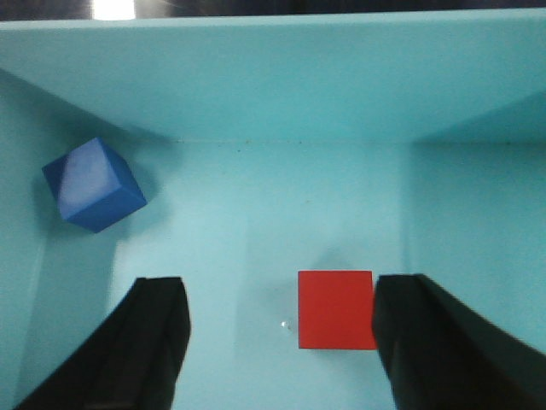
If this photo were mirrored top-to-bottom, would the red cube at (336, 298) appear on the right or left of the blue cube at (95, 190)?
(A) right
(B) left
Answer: A
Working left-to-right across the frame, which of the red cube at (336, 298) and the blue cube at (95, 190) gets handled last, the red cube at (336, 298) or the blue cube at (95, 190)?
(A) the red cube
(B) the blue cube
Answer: A
